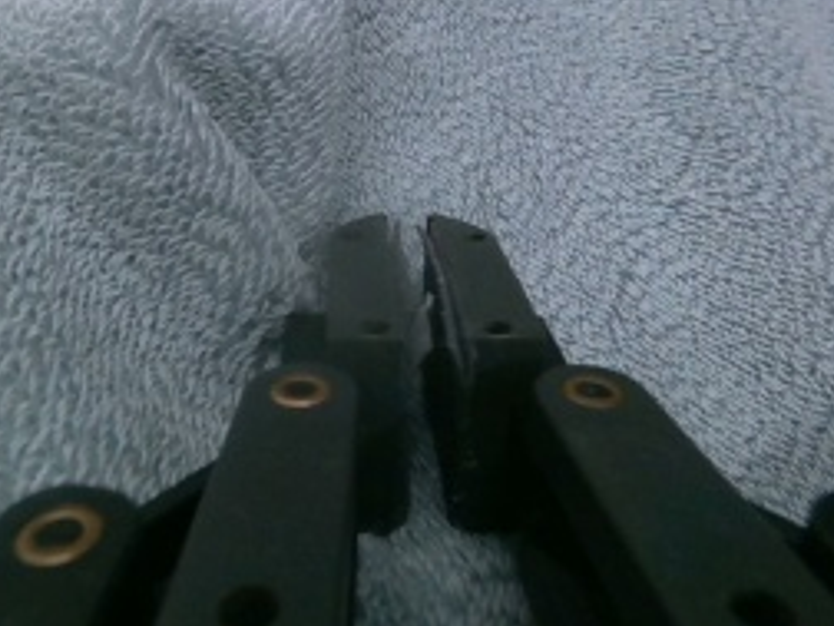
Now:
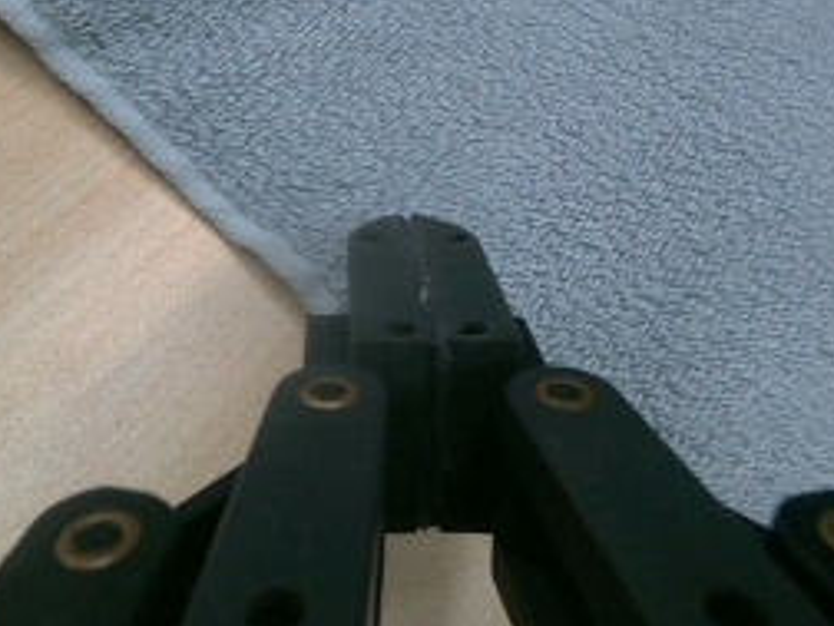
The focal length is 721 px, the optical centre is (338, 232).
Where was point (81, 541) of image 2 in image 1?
on the gripper
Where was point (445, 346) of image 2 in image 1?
on the gripper
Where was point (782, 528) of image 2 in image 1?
on the gripper
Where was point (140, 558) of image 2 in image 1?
on the gripper
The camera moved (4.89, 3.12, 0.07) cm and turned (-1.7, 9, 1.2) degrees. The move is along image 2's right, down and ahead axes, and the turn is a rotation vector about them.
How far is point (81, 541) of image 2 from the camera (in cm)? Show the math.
In image 1: it moves with the camera, so can't triangulate
Depth ≈ 5.7 cm
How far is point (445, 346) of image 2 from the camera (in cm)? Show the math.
In image 1: it moves with the camera, so can't triangulate
Depth ≈ 7.7 cm
